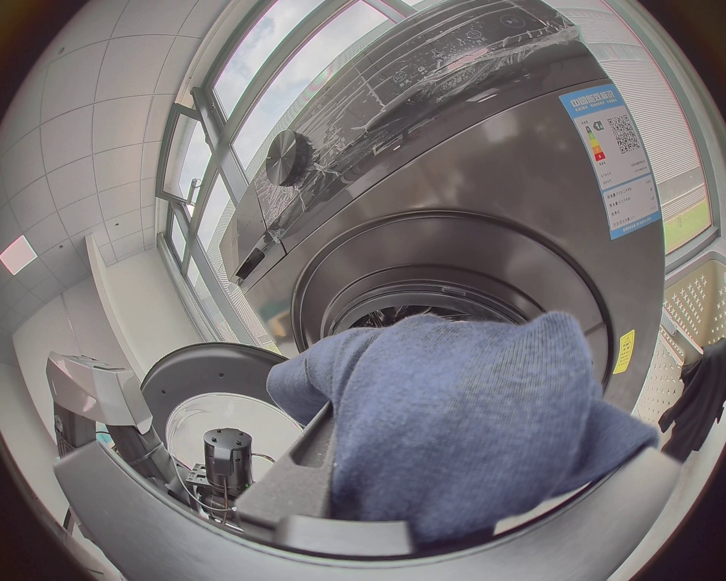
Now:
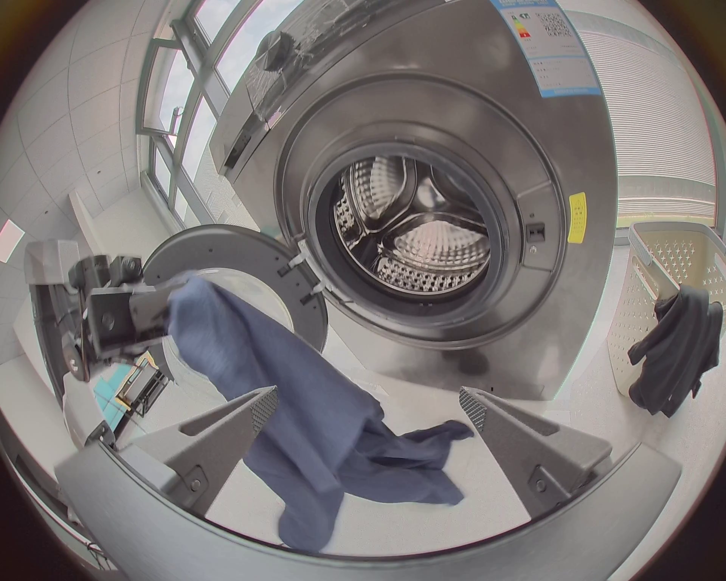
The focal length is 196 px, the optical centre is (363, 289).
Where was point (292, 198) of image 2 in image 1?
[311, 324]
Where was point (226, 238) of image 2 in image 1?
[238, 362]
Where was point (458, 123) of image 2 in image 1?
[516, 274]
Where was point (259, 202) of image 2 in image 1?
[274, 321]
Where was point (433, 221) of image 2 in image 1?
[455, 321]
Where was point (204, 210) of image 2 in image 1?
[215, 282]
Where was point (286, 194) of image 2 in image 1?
[304, 319]
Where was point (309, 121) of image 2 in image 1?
[333, 254]
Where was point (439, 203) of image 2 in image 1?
hidden
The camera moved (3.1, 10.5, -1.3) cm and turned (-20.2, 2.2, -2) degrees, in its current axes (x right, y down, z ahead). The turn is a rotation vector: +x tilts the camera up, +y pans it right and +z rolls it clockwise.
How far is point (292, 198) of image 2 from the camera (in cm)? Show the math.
Same point in image 1: (311, 324)
Lens distortion: too large to triangulate
Depth ~ 31.1 cm
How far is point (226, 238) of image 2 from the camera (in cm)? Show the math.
Same point in image 1: (238, 362)
Lens distortion: too large to triangulate
Depth ~ 30.8 cm
